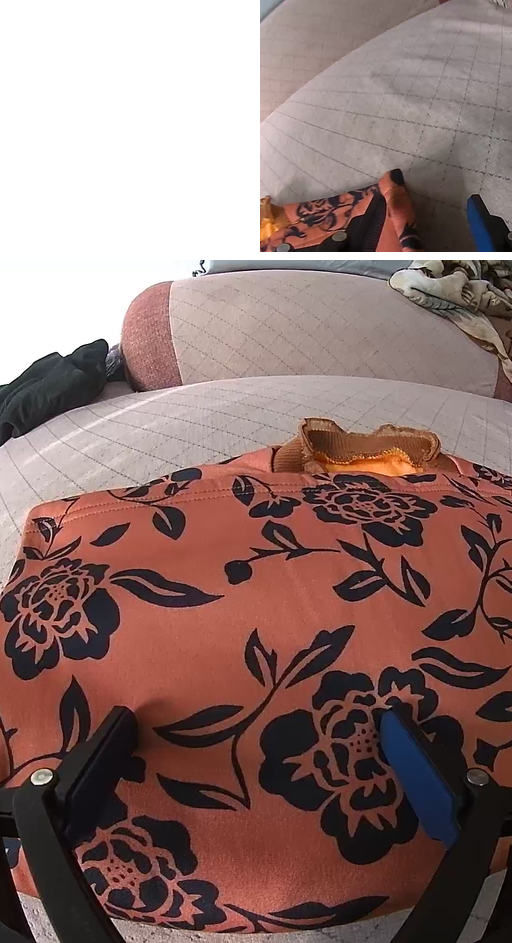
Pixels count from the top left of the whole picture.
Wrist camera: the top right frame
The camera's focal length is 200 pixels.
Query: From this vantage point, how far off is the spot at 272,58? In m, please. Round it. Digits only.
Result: 0.44
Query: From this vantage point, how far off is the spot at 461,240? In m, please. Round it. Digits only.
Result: 0.13
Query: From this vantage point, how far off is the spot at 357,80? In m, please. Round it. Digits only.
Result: 0.33
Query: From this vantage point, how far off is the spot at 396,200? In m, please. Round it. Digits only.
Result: 0.14
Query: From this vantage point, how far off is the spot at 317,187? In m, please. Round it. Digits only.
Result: 0.24
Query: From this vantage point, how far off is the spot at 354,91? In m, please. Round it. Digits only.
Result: 0.31
